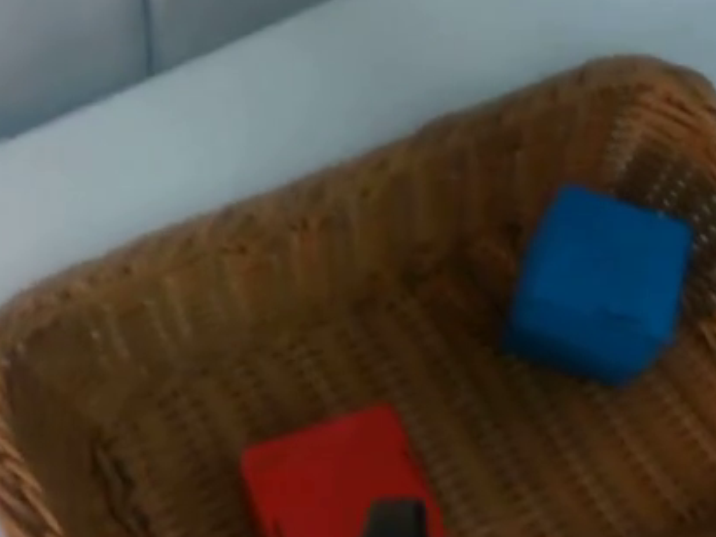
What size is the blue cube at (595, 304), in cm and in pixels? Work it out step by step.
True span ≈ 6.6 cm
Opposite edges: (573, 374), (628, 205)
Span in the image = √((628 − 573)² + (374 − 205)²) = 178 px
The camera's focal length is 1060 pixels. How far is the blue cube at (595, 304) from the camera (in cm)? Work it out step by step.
Distance = focal length × true span / span in the image = 1060 × 6.6 / 178 = 39.3 cm
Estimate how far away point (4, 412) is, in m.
0.317
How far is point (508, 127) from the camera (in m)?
0.395
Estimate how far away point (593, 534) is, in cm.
38.1
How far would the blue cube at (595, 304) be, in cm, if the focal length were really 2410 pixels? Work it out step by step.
Distance = focal length × true span / span in the image = 2410 × 6.6 / 178 = 89.4 cm
